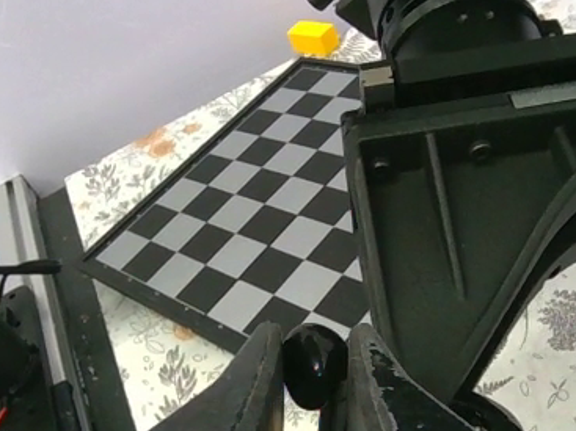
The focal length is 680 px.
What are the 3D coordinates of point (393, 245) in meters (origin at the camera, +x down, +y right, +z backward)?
(0.009, 0.030, -0.190)

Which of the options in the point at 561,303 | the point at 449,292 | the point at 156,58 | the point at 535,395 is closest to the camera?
the point at 449,292

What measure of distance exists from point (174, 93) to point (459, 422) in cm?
73.3

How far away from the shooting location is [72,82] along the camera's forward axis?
74.2 centimetres

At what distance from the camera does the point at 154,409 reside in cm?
45.9

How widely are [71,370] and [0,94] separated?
1.130ft

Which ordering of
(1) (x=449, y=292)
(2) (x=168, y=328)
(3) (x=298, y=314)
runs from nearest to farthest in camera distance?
(1) (x=449, y=292), (3) (x=298, y=314), (2) (x=168, y=328)

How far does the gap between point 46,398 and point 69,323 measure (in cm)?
8.4

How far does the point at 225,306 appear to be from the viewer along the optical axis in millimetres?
480

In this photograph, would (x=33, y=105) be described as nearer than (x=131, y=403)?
No

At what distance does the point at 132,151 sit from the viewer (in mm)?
731

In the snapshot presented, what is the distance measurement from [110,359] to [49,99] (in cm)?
34.7

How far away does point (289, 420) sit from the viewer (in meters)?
0.416

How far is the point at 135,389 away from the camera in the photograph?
478 millimetres

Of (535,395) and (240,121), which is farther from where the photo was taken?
(240,121)

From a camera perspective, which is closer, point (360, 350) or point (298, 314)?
point (360, 350)

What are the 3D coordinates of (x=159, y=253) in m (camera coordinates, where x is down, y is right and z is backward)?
(0.031, -0.103, -0.549)

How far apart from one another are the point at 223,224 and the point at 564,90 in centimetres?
37.7

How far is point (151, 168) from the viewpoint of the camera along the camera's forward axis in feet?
2.266

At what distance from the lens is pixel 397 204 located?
0.196 meters

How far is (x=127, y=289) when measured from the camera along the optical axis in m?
0.531

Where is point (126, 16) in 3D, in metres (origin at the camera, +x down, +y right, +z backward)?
(-0.205, -0.166, -0.722)

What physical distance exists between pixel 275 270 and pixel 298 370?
14.00 inches
